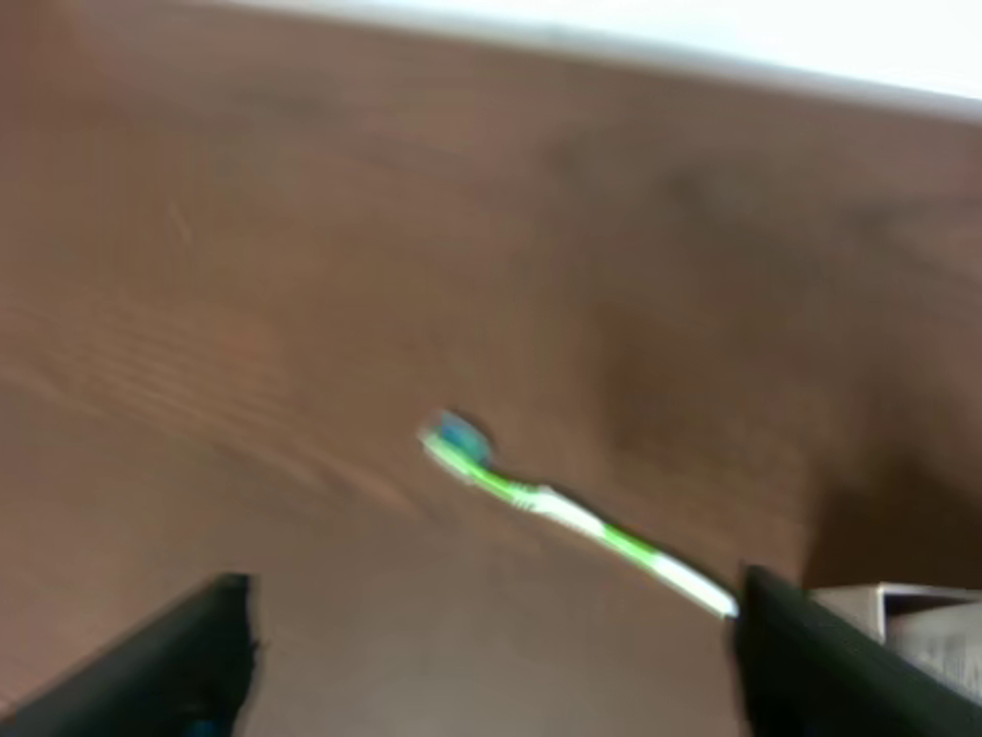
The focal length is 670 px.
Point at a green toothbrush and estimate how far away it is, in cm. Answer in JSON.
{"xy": [459, 447], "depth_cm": 38.4}
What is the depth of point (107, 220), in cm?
47.9
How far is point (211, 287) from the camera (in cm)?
44.8
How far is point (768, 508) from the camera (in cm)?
35.6
